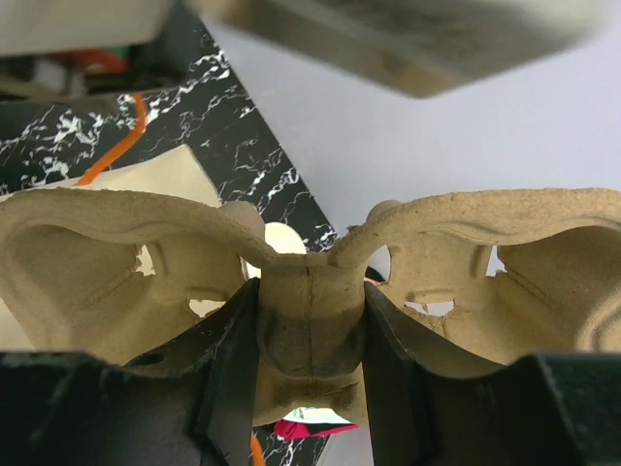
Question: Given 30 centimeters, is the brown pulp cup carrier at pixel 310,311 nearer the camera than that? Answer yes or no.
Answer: yes

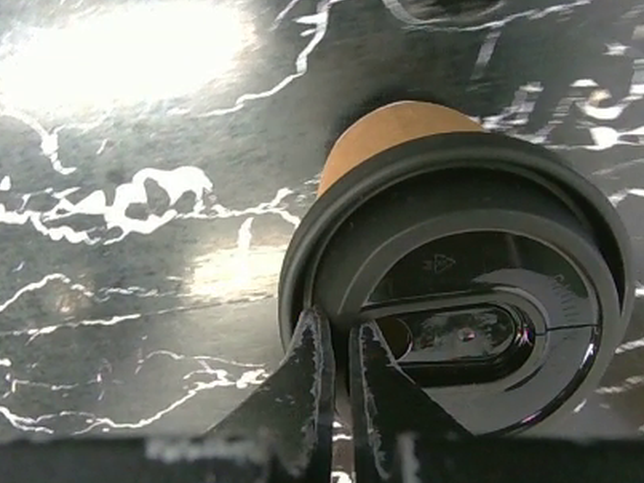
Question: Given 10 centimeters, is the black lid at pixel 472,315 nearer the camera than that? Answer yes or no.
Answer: no

